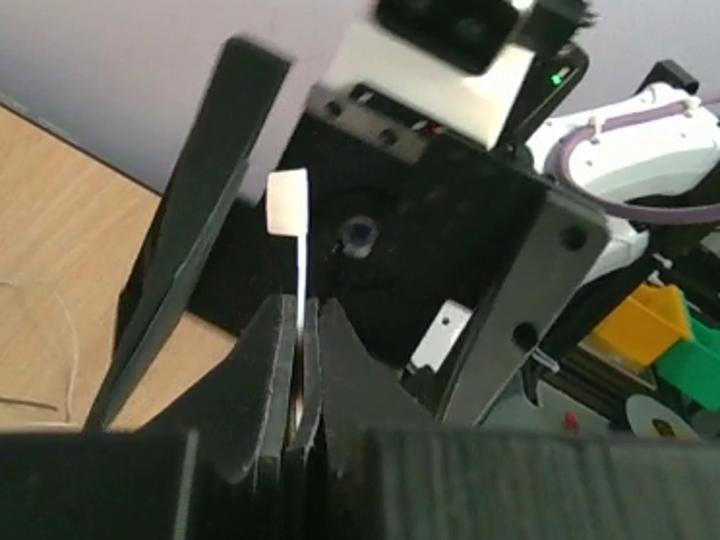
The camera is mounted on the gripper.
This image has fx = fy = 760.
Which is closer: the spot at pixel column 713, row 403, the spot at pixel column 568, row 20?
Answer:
spot at pixel column 568, row 20
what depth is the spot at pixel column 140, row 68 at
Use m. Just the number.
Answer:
0.788
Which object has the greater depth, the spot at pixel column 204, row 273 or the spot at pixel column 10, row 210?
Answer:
spot at pixel column 10, row 210
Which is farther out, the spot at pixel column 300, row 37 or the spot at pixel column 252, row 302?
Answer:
spot at pixel column 300, row 37
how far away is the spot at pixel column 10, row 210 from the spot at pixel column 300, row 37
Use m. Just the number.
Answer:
0.328
